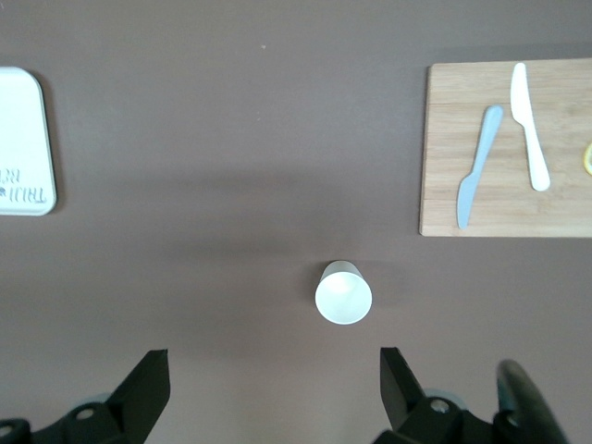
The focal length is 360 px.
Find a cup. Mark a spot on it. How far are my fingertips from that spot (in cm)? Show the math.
Where the fingertips would meet: pixel (274, 353), depth ≈ 16.4 cm
Cup: pixel (344, 295), depth ≈ 50.3 cm
Ahead = object depth − fingertip depth = 50.3 − 16.4 = 33.9 cm
Right of the fingertips ≈ 7.6 cm
Down from the fingertips ≈ 4.1 cm
Distance = √(ahead² + right² + down²) = √(33.9² + 7.6² + 4.1²) = 35.0 cm
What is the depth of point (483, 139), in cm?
49.2
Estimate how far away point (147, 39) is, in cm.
51.0
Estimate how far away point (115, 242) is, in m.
0.58
